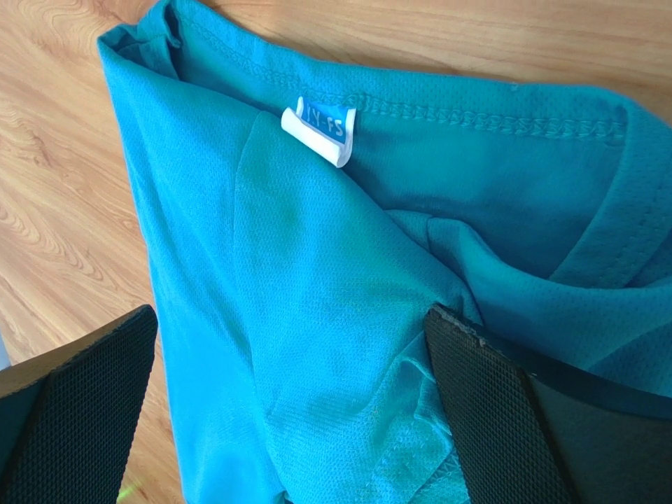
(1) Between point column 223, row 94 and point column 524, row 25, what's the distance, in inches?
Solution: The distance is about 3.9 in.
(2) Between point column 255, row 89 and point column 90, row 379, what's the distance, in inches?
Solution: The distance is about 4.3 in.
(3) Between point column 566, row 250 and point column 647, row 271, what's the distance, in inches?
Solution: The distance is about 0.7 in.
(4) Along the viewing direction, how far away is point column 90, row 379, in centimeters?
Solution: It's roughly 9.3 cm from the lens.
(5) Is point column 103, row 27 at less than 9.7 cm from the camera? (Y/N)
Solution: N
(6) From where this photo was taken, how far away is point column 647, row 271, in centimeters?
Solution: About 11.1 cm.
